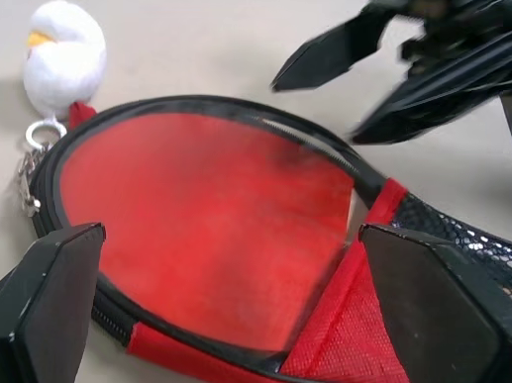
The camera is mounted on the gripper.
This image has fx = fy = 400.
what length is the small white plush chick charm 0.061 meters.
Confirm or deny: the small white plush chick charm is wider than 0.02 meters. Yes.
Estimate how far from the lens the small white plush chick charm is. 0.204 meters.
